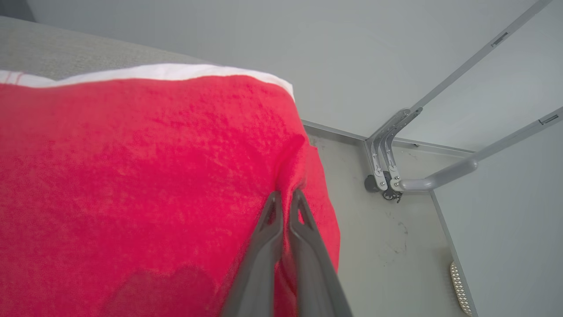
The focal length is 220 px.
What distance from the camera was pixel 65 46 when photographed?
0.209 metres

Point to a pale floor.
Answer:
[395,246]

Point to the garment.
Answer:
(145, 175)

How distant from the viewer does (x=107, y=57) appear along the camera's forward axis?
8.77 inches
